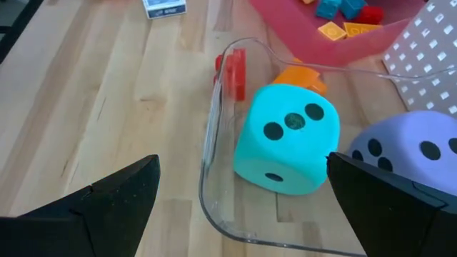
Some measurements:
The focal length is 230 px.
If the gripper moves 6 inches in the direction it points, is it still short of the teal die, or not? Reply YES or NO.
NO
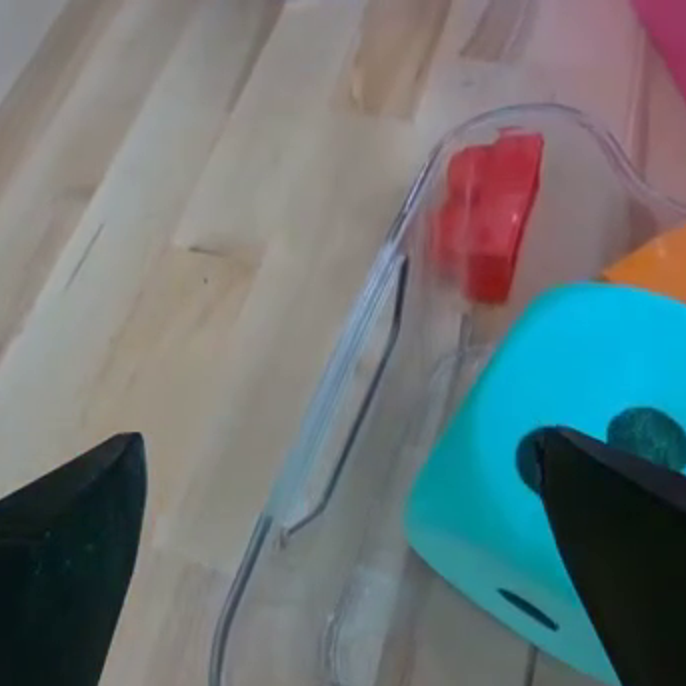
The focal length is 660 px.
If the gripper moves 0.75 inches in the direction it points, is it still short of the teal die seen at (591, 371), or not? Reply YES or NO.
YES
